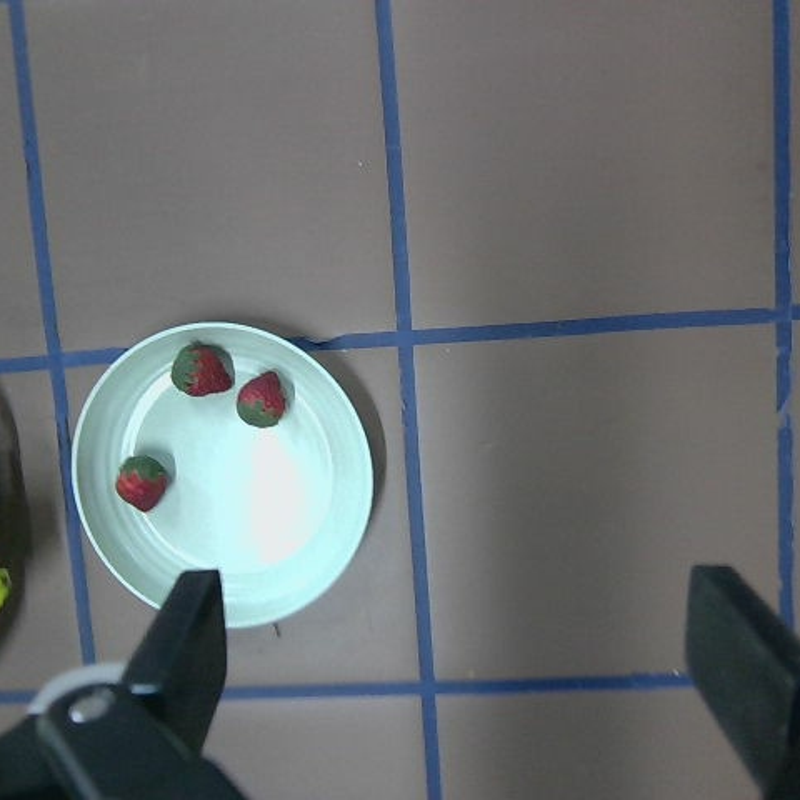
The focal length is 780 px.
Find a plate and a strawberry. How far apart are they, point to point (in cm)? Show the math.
Plate: at (264, 507), depth ≈ 52.3 cm
Strawberry: at (260, 399), depth ≈ 49.0 cm
Gap across the image ≈ 7.3 cm
Depth gap = 52.3 - 49.0 = 3.3 cm
Total distance = sqrt(gap across the image^2 + depth gap^2) = sqrt(7.3^2 + 3.3^2) = 8.0 cm
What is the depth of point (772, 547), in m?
0.51
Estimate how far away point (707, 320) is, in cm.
49.2
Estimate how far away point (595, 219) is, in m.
0.49
